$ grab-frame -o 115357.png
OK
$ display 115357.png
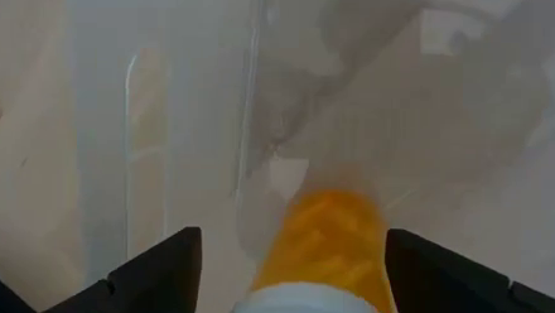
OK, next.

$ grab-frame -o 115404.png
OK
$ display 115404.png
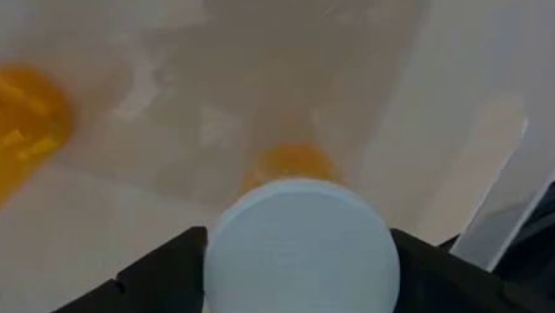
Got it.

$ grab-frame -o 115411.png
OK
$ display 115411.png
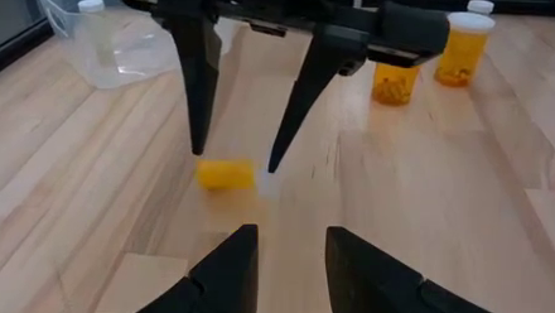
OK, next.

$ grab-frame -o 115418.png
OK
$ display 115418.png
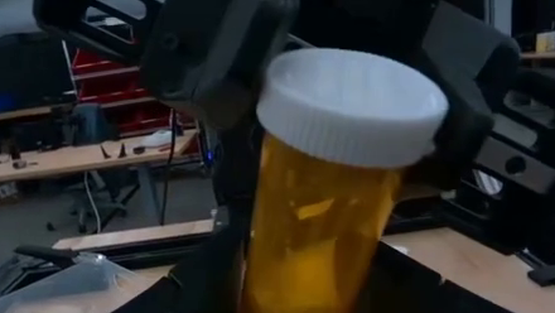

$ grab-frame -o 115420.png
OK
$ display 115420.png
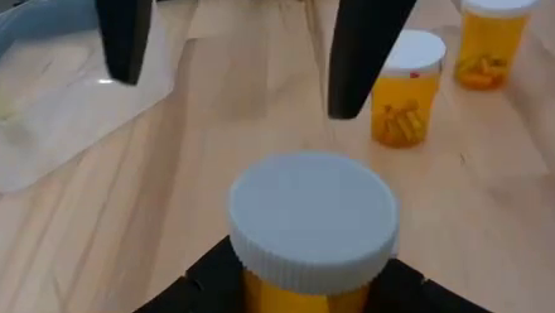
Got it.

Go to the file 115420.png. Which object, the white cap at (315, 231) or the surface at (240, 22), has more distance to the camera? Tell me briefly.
The surface at (240, 22) is deeper.

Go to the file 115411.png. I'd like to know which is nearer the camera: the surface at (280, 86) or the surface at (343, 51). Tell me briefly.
The surface at (343, 51) is closest.

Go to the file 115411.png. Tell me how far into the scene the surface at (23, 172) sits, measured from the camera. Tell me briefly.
About 32.3 centimeters.

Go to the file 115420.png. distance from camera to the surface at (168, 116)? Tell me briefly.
About 35.9 centimeters.

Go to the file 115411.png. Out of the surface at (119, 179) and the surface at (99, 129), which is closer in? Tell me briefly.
That's the surface at (119, 179).

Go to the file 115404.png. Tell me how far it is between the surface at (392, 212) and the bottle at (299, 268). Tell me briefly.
I get 12.0 centimeters.

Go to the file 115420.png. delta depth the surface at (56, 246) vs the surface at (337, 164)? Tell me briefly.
Looks like 19.9 centimeters.

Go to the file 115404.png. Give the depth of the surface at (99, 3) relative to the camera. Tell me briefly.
Looks like 15.2 centimeters.

